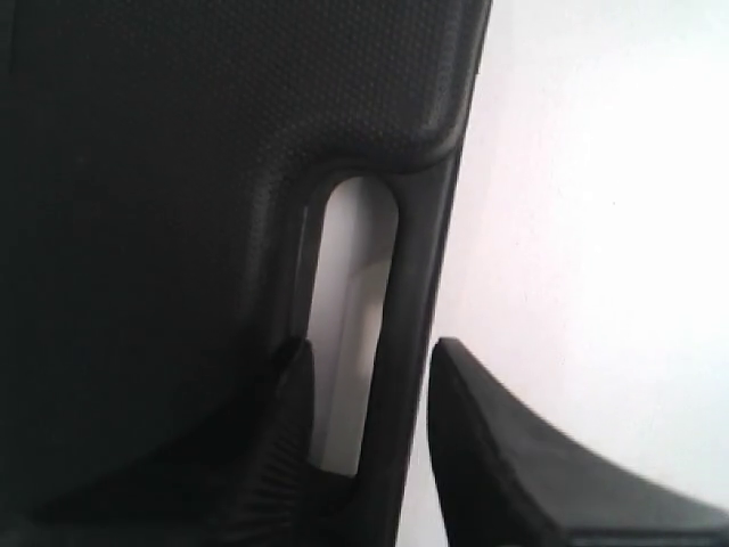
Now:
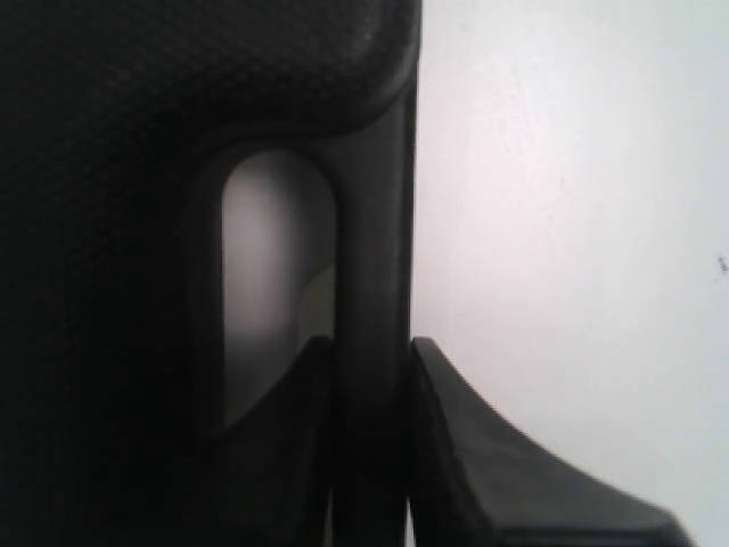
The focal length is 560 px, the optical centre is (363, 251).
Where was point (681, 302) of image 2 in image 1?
out of view
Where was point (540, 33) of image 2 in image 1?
out of view
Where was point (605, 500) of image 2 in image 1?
on the gripper
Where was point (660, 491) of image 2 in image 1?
out of view
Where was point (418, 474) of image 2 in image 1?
on the gripper
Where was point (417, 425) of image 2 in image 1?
on the gripper
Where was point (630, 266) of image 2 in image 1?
out of view
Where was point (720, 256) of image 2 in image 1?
out of view
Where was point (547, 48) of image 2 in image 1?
out of view
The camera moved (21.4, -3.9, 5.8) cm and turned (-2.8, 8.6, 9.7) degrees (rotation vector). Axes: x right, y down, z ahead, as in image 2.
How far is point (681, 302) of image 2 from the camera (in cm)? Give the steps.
Match in image 1: out of view, so can't triangulate
Estimated depth ≈ 14.0 cm
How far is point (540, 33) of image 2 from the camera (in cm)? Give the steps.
Match in image 1: out of view, so can't triangulate
Estimated depth ≈ 13.0 cm
